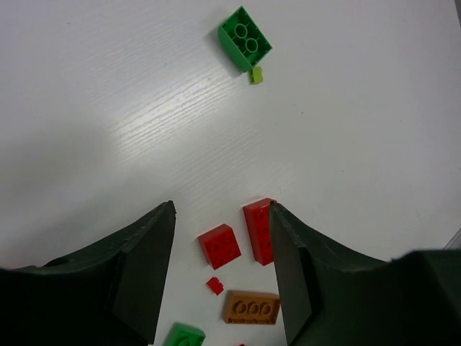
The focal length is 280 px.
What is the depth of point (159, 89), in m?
0.253
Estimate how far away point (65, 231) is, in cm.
23.1
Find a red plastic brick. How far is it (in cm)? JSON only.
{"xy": [220, 246], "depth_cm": 27.2}
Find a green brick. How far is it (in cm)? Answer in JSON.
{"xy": [245, 45], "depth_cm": 26.2}
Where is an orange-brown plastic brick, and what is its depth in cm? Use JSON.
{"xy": [245, 308], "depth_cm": 30.2}
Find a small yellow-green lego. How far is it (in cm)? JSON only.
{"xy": [256, 71], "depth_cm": 28.6}
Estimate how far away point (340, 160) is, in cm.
35.2
